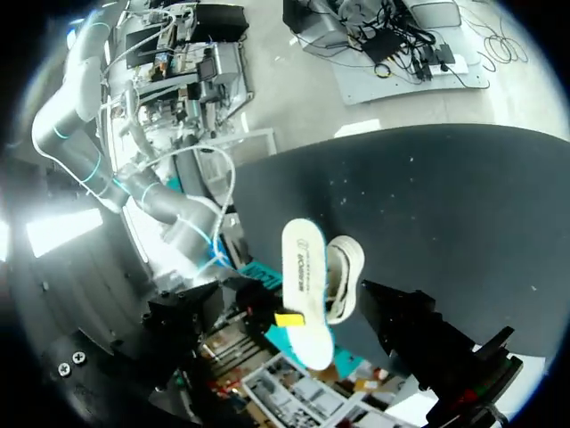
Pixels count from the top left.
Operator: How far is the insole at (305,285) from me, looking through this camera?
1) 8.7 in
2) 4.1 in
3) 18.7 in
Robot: 1) 8.7 in
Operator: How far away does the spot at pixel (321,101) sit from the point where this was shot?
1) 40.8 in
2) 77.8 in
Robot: 1) 40.8 in
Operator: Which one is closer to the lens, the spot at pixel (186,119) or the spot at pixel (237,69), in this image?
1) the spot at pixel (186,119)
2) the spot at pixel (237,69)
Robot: 2) the spot at pixel (237,69)
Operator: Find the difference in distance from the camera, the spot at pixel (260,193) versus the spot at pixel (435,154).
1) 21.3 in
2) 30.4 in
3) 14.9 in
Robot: 3) 14.9 in
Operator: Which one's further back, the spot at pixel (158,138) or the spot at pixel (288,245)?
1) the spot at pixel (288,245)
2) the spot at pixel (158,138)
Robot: 2) the spot at pixel (158,138)
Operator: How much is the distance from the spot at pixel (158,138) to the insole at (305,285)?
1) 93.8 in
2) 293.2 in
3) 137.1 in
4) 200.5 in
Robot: 4) 200.5 in
